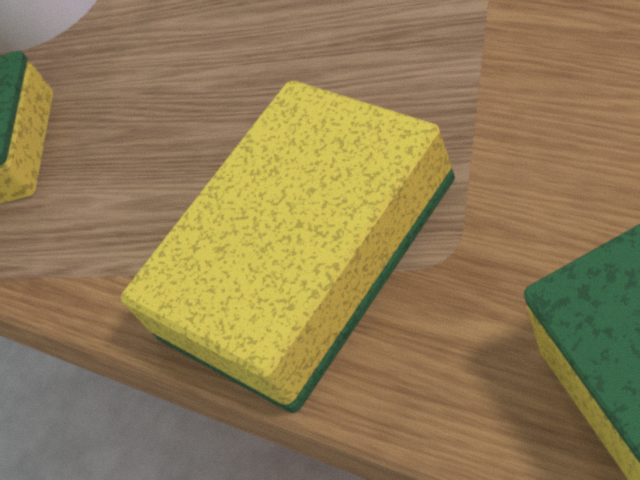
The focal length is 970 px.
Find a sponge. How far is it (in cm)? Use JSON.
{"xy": [292, 240], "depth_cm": 33.6}
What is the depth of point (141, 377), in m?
0.37
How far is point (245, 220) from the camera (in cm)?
34.7
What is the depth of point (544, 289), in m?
0.29
